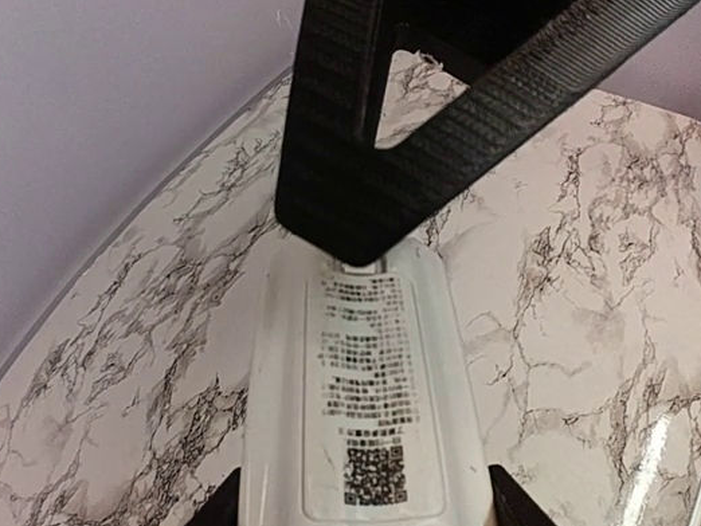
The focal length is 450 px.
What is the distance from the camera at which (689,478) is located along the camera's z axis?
262 millimetres

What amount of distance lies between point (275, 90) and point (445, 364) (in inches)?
27.83

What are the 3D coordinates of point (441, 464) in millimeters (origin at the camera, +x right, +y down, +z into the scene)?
(16, 36, 74)

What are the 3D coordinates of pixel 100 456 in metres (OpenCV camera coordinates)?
(-0.249, 0.193, 0.377)

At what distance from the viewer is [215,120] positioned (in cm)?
68.5

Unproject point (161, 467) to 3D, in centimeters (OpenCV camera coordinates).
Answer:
(-17.3, 18.6, 36.2)

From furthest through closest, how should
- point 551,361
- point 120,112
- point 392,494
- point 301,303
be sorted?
point 120,112 → point 551,361 → point 301,303 → point 392,494

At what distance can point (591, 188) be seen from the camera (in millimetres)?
458

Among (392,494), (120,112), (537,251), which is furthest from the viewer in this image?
(120,112)

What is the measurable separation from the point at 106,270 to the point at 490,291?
0.46 metres

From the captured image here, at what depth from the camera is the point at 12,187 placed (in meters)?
0.45

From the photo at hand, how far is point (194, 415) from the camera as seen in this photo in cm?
39.0

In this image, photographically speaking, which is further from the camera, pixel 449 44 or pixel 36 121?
pixel 36 121

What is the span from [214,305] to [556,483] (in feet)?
1.20

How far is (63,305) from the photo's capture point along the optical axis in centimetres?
51.0

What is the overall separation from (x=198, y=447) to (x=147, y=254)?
0.874 feet

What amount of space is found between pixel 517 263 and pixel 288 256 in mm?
360

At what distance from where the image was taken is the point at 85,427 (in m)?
0.40

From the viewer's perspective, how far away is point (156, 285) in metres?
0.50

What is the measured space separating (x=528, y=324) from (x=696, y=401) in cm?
17.2

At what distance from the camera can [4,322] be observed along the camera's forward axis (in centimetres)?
48.4

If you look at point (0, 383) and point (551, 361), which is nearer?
point (551, 361)

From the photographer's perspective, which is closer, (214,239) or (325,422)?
(325,422)
